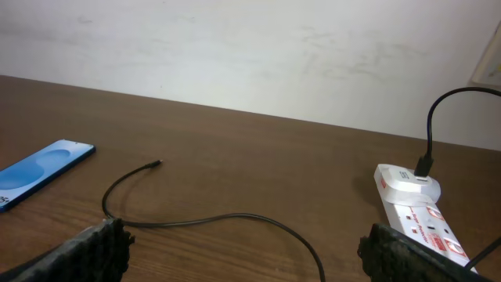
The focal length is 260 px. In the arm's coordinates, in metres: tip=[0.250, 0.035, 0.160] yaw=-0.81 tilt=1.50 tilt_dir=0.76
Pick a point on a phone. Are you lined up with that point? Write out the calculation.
Phone: pixel (32, 172)
Spot straight below the gripper: below the image
Offset right in the image ≈ -0.301 m
Offset up in the image ≈ 0.227 m
Image right, in the arm's axes = (cos(yaw), sin(yaw)) = (cos(-0.81), sin(-0.81)) = (0.689, -0.724)
Image up, in the arm's axes = (-sin(yaw), cos(yaw)) = (0.724, 0.689)
Move = offset right * image right + offset up * image up = -0.301 * (0.689, -0.724) + 0.227 * (0.724, 0.689) = (-0.043, 0.374) m
New position = tip + move = (0.250, 0.035) + (-0.043, 0.374) = (0.207, 0.409) m
Distance to move = sqrt((-0.043)^2 + 0.374^2) = 0.376 m
Lined up (within 0.02 m)? 0.376 >= 0.02, so no
